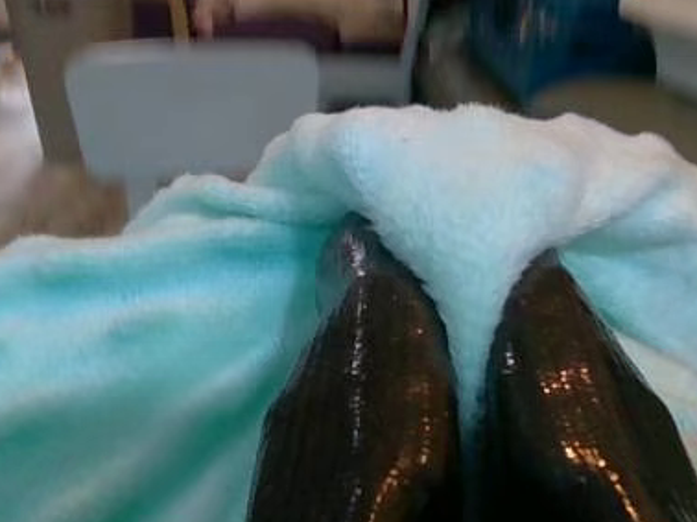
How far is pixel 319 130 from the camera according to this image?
10.0cm

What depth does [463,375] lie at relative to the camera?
7.1cm

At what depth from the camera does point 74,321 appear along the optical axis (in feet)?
0.345

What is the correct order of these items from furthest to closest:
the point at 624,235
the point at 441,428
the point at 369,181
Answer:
1. the point at 624,235
2. the point at 369,181
3. the point at 441,428

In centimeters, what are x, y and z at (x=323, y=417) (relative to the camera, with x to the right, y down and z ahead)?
(-0.2, 1.3, 6.3)

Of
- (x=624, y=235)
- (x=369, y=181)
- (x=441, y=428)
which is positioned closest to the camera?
(x=441, y=428)

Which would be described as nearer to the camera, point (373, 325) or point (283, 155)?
point (373, 325)

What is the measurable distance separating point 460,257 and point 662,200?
52 millimetres

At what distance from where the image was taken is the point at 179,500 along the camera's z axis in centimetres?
9.5

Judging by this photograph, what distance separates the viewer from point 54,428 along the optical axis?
0.095 meters

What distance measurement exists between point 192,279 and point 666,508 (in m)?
0.072

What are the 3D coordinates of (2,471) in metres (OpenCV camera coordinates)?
(-0.041, 0.025, 0.093)

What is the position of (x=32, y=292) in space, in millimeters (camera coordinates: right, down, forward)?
(-45, 4, 110)

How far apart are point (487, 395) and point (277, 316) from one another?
0.143ft

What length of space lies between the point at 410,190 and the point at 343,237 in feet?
0.048

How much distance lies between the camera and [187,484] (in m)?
0.096

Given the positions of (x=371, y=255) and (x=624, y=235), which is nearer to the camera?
(x=371, y=255)

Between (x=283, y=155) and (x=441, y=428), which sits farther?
(x=283, y=155)

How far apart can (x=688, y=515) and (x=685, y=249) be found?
2.51 inches

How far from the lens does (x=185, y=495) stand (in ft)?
0.313

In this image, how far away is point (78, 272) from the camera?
0.362 ft

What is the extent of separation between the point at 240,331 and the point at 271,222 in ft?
0.058

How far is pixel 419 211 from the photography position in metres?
0.080
